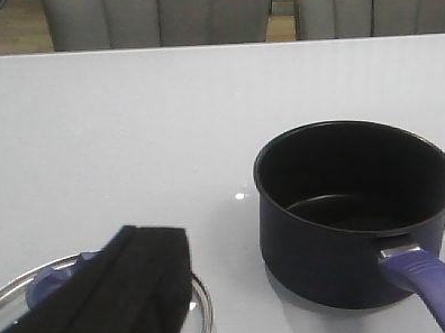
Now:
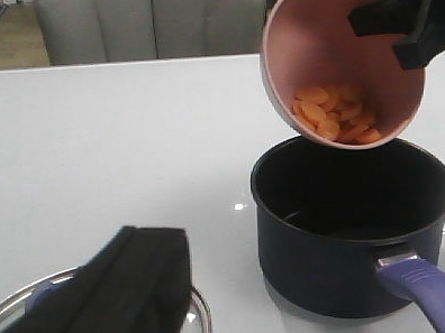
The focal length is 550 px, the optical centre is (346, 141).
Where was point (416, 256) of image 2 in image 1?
[418, 247]
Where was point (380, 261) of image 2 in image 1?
[382, 253]
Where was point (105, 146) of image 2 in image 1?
[108, 133]
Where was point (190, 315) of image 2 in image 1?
[191, 304]
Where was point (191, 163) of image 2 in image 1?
[194, 151]
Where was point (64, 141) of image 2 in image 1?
[67, 127]
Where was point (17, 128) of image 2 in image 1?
[20, 113]
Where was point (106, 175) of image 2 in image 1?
[109, 162]
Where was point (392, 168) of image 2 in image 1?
[396, 160]
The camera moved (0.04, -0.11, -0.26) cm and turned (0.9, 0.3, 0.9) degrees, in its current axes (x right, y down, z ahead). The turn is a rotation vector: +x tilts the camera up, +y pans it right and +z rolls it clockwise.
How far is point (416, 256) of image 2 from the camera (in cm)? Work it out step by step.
Same point in image 1: (418, 247)
Lens distortion: small
Corrected for the turn = (418, 247) rotated by (-0.9, -0.3, -0.9) degrees = (417, 255)
Parallax in x = 417 - 416 = 1 px, too small to triangulate
Estimated depth ≈ 39.3 cm
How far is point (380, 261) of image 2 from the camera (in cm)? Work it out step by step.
Same point in image 1: (382, 253)
Lens distortion: small
Corrected for the turn = (382, 253) rotated by (-0.9, -0.3, -0.9) degrees = (381, 261)
Parallax in x = 381 - 380 = 1 px, too small to triangulate
Estimated depth ≈ 38.5 cm
